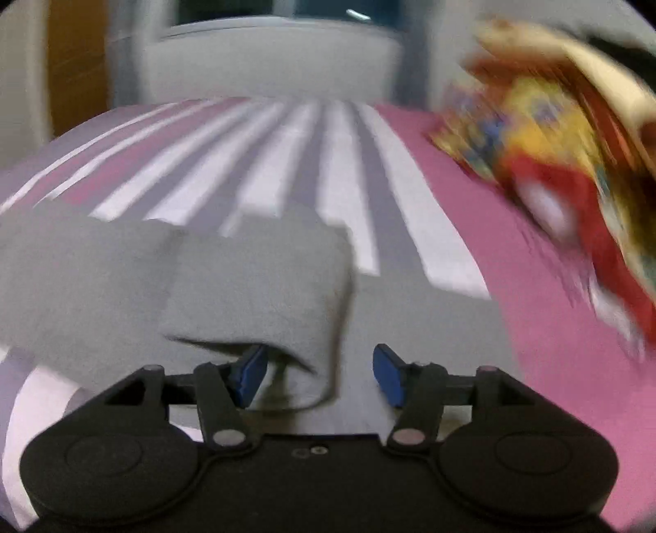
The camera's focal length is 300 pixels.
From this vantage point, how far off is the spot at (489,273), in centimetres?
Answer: The spot at (489,273) sits about 25 centimetres away.
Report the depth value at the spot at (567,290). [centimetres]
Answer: Approximately 24 centimetres.
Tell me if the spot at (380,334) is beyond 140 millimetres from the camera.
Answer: yes
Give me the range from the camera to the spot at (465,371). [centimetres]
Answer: It's roughly 16 centimetres from the lens.
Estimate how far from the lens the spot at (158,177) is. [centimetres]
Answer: Close to 34 centimetres.
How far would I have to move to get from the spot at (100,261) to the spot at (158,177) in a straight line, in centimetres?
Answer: About 18 centimetres apart.
